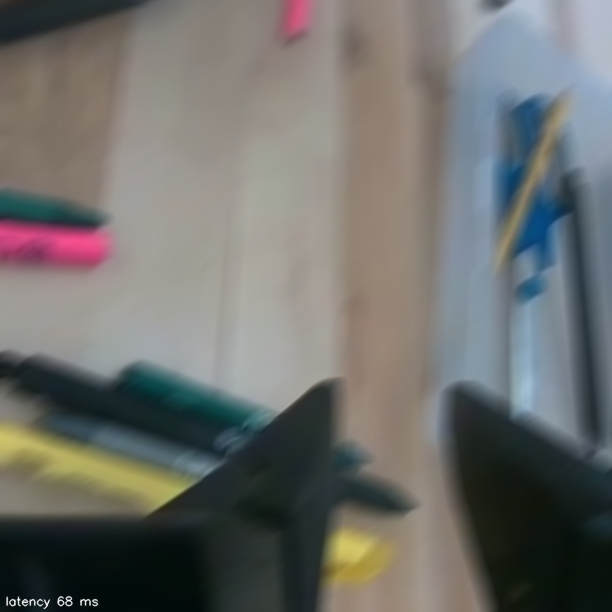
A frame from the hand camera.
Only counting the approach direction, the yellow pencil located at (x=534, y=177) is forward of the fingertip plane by 18.4 cm.
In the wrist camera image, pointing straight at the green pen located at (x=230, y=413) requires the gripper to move down.
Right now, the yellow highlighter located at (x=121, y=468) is 8.0 cm from the gripper tips.
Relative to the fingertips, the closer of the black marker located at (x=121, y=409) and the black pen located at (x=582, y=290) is the black marker.
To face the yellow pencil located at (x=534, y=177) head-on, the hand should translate 8.4 cm right and 2.1 cm up.
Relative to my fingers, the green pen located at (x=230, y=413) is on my left.
